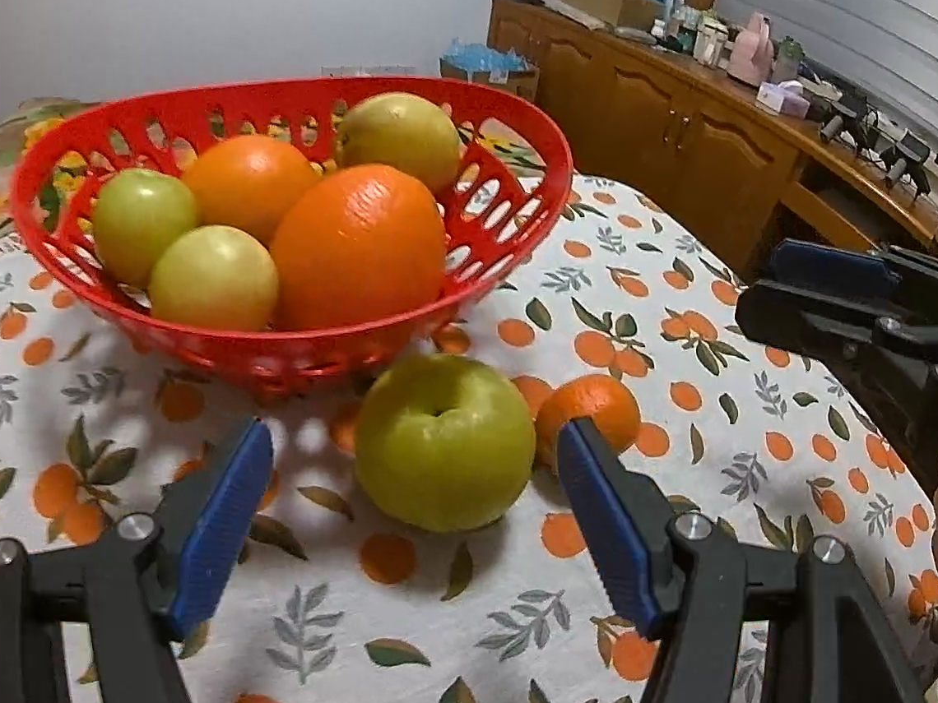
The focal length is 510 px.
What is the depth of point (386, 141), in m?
0.24
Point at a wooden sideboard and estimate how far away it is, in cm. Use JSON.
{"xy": [670, 134], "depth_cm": 132.1}
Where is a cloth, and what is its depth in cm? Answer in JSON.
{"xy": [341, 652], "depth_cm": 13.8}
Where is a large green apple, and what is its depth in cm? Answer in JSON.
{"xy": [443, 442], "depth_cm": 14.5}
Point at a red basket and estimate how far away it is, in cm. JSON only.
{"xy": [291, 93], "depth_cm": 30.0}
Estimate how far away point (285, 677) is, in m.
0.13
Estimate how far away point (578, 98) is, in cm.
165.7
